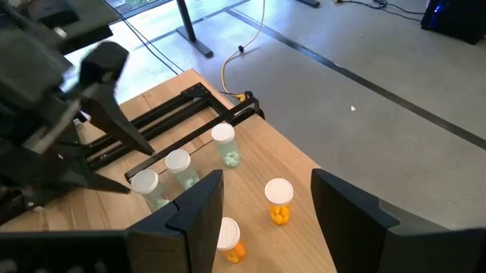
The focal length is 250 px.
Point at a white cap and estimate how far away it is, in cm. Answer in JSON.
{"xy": [279, 189], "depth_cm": 22.9}
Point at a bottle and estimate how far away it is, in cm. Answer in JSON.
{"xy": [223, 130], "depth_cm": 28.6}
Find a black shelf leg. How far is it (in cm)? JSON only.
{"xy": [186, 30], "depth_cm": 255.9}
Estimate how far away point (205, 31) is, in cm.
273.8
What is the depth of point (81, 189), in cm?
51.2
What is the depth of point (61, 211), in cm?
48.5
